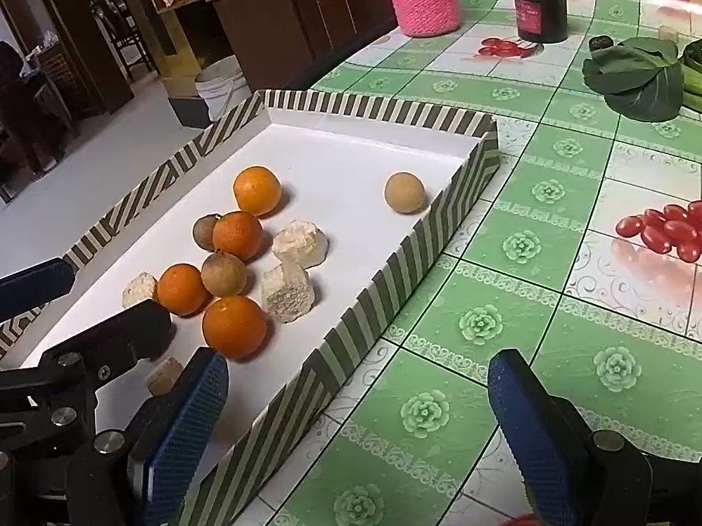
After a quarter turn counterclockwise, is the red fruit at [627, 227] above or below the beige chunk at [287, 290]? Answer: Above.
If a sensor reports each object's distance from the lens in meters, which reading would be lower, the beige chunk or the dark jar? Answer: The beige chunk.
If objects were handed over in order from the top of the image to the bottom, which of the red fruit at [627, 227] or the dark jar would be handed over first? Answer: The dark jar.
Suppose another picture is butted against this photo's right edge. Is the dark jar nearer that shared border than the opposite edge? Answer: Yes.
Drawing a vertical divider line midway between the dark jar and the beige chunk, which side of it is the beige chunk on, right or left? Answer: Left.
Is the red fruit at [627, 227] closer to the image's left edge than to its right edge? Answer: No.
